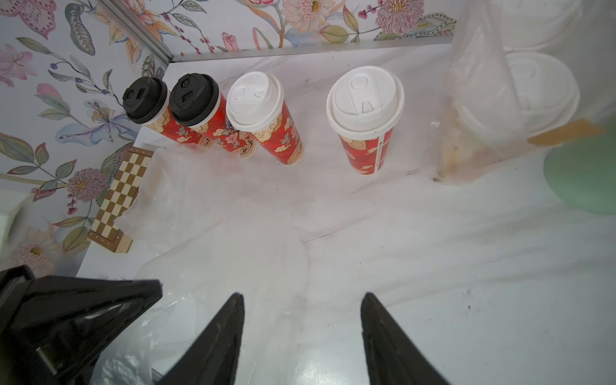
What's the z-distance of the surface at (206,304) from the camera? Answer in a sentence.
Its depth is about 0.420 m.
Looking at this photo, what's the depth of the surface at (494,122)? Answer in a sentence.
I'd say 0.192 m.
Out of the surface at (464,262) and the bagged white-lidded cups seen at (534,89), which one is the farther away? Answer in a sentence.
The surface at (464,262), it's more distant.
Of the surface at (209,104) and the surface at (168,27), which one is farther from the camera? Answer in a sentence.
The surface at (168,27) lies farther out.
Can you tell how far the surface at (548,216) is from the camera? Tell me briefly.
0.302 m or so.
